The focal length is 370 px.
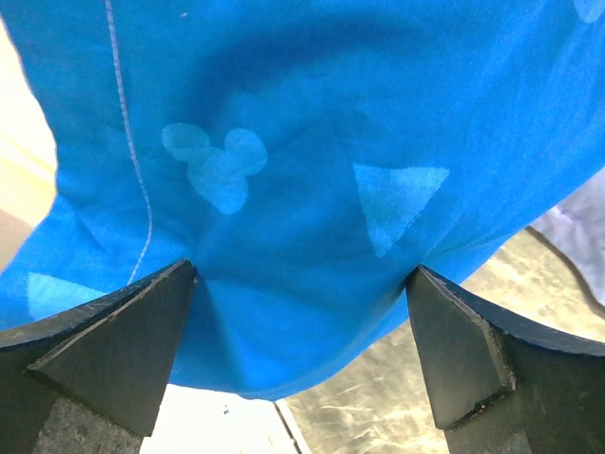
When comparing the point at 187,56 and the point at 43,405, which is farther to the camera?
the point at 187,56

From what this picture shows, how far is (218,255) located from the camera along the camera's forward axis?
0.137 meters

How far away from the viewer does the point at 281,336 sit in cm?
14.9

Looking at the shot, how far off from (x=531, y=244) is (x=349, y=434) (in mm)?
319

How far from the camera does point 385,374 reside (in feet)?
1.294

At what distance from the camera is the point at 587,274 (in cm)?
42.8

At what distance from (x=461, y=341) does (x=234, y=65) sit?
98 millimetres

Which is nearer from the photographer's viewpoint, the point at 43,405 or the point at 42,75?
the point at 43,405

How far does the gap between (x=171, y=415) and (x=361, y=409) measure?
0.193 m

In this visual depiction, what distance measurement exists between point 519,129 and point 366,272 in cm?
7.1

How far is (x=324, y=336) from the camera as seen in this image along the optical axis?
0.491 ft

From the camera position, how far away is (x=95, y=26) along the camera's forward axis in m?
0.106

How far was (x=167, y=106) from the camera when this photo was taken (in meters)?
0.116

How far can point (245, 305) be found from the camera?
14.5 cm

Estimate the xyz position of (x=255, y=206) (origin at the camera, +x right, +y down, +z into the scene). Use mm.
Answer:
(-18, -6, 127)

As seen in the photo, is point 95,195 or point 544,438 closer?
point 544,438

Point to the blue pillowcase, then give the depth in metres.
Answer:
(284,142), 0.117 metres

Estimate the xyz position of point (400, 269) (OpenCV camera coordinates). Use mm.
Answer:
(34, 16, 138)
